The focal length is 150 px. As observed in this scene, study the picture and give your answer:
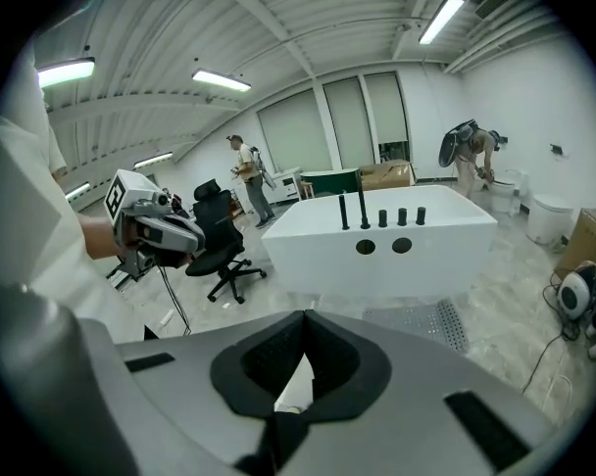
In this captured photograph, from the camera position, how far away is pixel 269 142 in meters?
3.42

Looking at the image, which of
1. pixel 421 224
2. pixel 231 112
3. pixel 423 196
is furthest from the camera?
pixel 231 112

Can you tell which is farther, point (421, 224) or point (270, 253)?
point (270, 253)

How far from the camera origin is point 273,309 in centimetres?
113.8

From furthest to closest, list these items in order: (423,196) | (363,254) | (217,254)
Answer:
1. (217,254)
2. (423,196)
3. (363,254)

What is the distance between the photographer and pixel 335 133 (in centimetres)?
286.7

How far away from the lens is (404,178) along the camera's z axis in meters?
1.67

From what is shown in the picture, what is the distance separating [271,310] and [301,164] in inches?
134.62

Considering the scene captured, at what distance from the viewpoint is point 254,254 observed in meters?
2.02

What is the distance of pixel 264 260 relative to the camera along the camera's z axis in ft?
5.99

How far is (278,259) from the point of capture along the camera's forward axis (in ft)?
3.50

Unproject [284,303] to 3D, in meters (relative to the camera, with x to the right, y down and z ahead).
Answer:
(-0.112, 0.540, 1.165)

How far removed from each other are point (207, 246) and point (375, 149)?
352.4 cm

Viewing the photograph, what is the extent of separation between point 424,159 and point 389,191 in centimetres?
262.9

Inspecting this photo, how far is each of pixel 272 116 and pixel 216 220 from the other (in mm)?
3213

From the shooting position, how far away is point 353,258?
83.9cm

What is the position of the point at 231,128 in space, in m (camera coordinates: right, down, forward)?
(-1.769, -2.902, 3.259)

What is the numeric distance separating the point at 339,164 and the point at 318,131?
0.90m

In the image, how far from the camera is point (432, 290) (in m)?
0.75

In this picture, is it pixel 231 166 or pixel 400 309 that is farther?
pixel 231 166

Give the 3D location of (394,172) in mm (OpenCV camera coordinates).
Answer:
(1326, -909, 1733)

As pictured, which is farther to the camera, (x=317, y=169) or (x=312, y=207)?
(x=317, y=169)

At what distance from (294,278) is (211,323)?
0.90 meters
